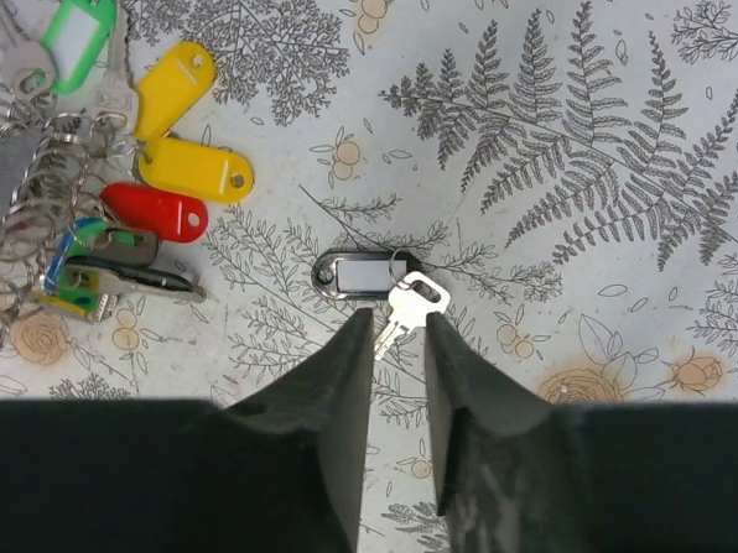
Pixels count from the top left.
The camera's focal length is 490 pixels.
- Is the red tag at [177, 218] on the left or right of the gripper as seen in the photo?
- Left.
- does the gripper's pointing line pass within 0.02 metres of the small grey key stub at [411, 306]
- No.
- How deep is the green tag at [81, 26] relative to the fingertips, in the gripper's pointing direction in m?
- 0.120 metres.
